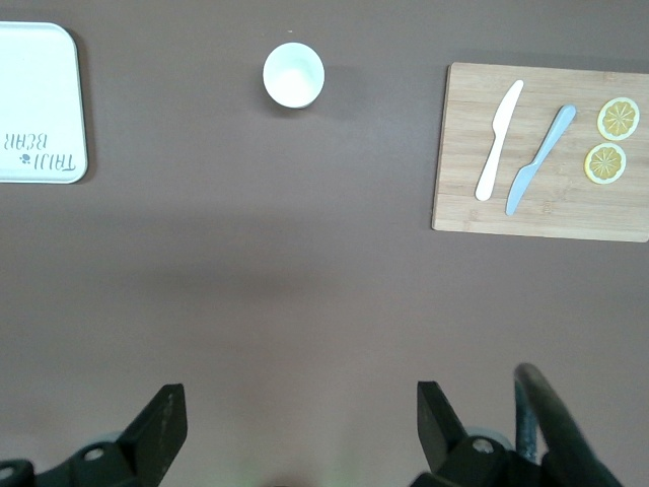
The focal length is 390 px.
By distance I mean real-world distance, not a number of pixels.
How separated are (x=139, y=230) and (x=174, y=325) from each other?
0.529ft

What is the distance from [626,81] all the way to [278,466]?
811mm

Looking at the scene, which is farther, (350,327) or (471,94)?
(350,327)

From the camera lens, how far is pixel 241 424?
668 mm

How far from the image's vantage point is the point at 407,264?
2.014 feet

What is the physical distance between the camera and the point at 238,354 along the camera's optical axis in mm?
644

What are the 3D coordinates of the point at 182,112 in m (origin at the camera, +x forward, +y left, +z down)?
(0.574, 0.213, -0.195)

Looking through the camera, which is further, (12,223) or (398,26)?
(12,223)

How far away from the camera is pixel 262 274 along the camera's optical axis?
618 millimetres

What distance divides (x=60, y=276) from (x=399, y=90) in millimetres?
599

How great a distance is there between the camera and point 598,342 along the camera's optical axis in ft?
2.08

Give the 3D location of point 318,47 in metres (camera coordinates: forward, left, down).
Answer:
(0.557, 0.011, -0.282)

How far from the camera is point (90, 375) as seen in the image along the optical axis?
653mm

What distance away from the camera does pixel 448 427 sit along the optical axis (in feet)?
0.38

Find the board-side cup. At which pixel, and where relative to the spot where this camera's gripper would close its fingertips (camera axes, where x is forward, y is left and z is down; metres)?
(295, 74), offset (0.364, 0.031, -0.290)

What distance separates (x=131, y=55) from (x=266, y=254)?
1.138ft

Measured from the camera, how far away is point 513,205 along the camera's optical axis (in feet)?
1.91

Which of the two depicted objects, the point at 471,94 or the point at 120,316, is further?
the point at 120,316
